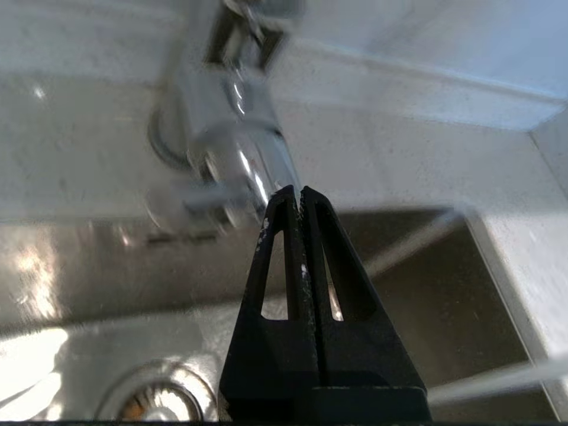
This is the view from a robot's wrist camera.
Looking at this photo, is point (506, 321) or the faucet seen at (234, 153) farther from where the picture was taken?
Farther: point (506, 321)
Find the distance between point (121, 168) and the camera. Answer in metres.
Close to 0.230 metres.
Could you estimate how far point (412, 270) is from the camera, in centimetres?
Estimated at 39.0 centimetres.
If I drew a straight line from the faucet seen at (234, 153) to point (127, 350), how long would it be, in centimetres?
28.3 centimetres
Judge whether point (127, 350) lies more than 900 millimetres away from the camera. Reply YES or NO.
NO.
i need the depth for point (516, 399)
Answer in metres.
It's about 0.322 metres away.
